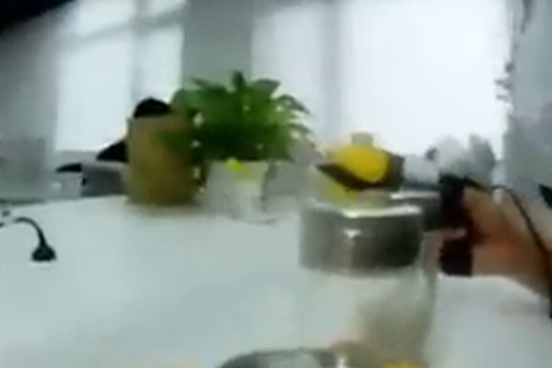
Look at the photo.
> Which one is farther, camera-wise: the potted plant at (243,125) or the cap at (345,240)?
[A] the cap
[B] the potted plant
[B]
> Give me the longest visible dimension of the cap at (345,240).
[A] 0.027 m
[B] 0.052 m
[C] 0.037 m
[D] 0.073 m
[B]
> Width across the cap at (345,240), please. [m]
0.026 m.
